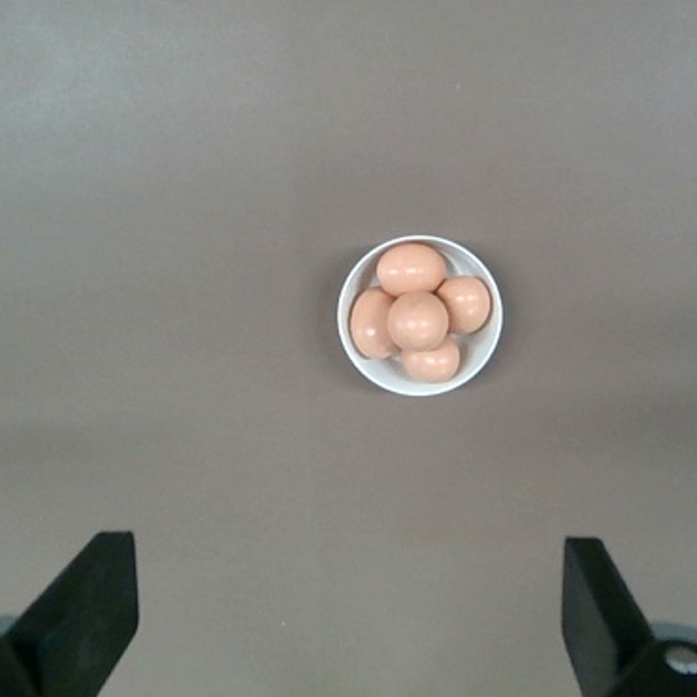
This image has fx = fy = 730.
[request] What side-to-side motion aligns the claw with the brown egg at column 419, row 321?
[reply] 0.024 metres to the right
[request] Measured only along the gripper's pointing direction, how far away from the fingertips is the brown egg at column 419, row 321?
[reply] 0.343 metres
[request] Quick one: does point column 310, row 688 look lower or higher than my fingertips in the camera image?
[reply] lower
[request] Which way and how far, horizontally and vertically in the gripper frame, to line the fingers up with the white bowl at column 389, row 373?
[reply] 0.003 metres to the right, then 0.050 metres down
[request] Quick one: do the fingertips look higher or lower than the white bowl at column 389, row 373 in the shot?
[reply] lower
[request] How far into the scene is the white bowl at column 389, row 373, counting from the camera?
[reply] 0.548 metres
